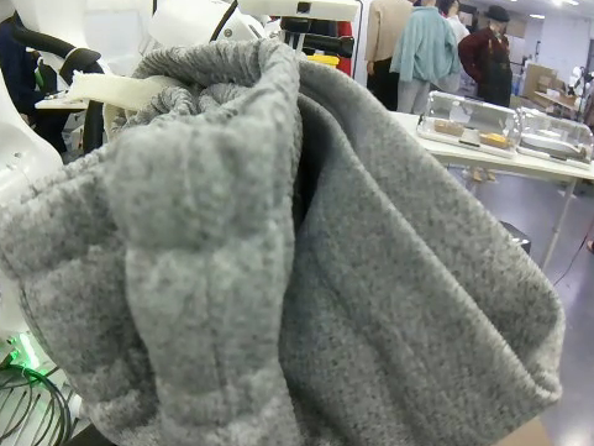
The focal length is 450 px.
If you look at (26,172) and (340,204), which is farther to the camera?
(26,172)

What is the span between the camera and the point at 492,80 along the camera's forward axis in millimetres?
3426

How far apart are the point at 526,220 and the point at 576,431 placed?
85.44 inches

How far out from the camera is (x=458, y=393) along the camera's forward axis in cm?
7.2

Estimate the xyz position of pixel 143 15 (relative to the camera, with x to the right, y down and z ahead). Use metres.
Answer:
(-0.842, -1.165, 2.210)

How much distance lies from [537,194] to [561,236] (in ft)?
3.04

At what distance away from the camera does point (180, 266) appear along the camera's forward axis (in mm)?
63

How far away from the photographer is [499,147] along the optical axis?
5.978ft

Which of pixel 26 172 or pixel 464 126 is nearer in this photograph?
pixel 26 172

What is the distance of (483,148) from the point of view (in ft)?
5.86

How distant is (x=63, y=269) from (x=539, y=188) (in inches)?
187.57

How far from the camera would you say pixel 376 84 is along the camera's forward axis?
13.268ft

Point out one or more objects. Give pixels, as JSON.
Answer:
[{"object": "cloth", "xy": [293, 287]}]

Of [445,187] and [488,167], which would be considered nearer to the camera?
[445,187]

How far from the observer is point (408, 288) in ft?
0.25

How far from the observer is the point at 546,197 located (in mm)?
3905

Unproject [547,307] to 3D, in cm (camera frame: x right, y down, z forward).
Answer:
(4.7, 1.5, 7.3)

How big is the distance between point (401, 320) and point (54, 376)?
80.7cm
